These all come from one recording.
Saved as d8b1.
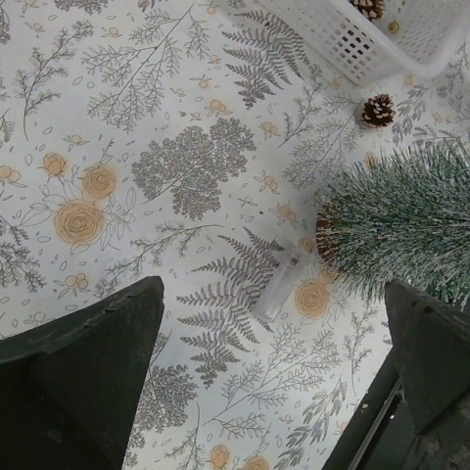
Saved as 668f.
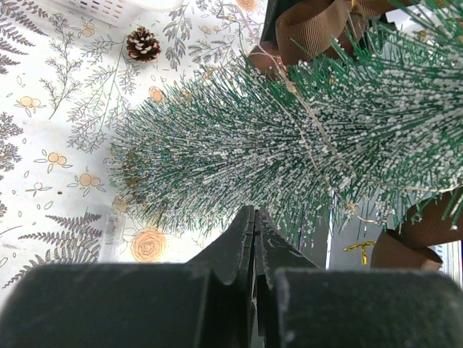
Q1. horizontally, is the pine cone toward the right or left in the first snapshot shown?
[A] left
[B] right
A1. B

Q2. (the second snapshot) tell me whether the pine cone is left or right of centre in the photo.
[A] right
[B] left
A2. B

